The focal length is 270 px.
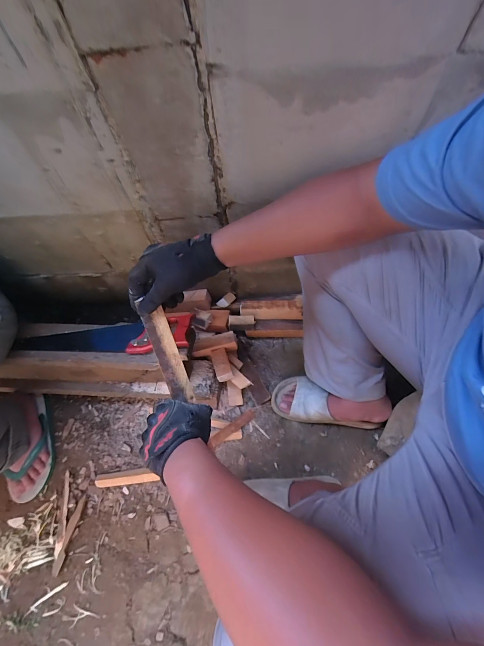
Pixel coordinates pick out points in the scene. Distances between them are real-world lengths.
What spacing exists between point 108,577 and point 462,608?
733 millimetres

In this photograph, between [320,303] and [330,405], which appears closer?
[320,303]

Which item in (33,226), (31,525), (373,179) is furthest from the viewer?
(31,525)

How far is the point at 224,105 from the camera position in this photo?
1.235 feet

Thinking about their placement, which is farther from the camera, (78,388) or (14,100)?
(78,388)

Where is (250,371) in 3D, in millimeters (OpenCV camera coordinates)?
(25, 137, 775)

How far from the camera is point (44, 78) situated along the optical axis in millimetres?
353

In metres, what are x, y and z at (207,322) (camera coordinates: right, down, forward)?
(-0.097, -0.003, 0.774)

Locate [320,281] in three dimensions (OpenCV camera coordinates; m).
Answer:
(0.139, -0.074, 0.483)

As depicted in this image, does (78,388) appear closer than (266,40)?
No

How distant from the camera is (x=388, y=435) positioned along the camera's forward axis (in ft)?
2.043

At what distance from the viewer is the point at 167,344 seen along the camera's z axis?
0.454 m

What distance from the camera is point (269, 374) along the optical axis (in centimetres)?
80.2

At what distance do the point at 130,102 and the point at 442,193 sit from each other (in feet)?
1.333

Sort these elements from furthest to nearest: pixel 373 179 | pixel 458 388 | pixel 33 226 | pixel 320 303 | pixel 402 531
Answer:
pixel 33 226 > pixel 320 303 > pixel 373 179 > pixel 458 388 > pixel 402 531

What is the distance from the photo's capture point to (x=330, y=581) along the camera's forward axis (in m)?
0.190

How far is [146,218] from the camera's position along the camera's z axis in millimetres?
564

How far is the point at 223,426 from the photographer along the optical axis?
746mm

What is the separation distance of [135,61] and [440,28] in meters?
0.355

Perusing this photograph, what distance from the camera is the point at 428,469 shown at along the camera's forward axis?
1.135 ft

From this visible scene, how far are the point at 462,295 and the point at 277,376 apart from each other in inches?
19.43

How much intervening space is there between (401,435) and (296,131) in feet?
2.064

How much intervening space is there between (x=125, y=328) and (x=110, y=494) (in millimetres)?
431
